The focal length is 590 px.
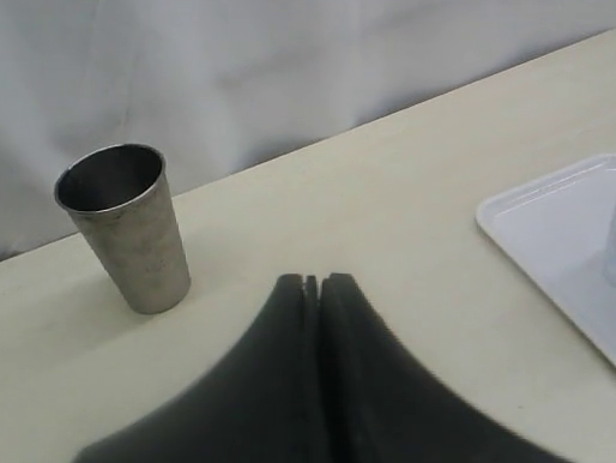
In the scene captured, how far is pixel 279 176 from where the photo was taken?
0.71 m

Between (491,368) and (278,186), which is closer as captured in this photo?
(491,368)

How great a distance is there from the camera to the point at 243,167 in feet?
2.40

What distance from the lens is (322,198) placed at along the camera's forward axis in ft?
2.18

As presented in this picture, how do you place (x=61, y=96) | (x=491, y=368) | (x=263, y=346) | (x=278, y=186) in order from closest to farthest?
(x=263, y=346)
(x=491, y=368)
(x=61, y=96)
(x=278, y=186)

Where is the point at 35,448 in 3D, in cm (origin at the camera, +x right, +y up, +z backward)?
(-21.8, -17.2, -49.9)

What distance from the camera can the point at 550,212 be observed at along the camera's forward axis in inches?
23.32

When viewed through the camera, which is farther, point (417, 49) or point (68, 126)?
point (417, 49)

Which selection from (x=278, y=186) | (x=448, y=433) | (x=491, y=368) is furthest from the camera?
(x=278, y=186)

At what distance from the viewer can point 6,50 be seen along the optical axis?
0.54 m

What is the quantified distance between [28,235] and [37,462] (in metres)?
0.27

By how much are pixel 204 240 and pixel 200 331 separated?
0.12 meters

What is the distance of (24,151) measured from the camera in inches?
23.90

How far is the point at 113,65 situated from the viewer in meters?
0.59

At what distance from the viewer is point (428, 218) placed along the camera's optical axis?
2.017 ft

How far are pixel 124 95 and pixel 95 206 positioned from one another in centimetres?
14.0

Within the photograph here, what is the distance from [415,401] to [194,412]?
2.6 centimetres

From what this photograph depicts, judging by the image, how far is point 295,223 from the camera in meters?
0.64

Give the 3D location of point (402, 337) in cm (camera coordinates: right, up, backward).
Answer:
(8.1, -9.1, -51.7)

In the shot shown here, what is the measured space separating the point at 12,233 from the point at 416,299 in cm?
44.0

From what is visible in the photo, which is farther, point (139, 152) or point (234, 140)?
point (234, 140)

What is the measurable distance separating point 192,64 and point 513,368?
43.2 centimetres

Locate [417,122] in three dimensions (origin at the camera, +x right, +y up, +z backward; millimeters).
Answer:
(140, 138, -739)
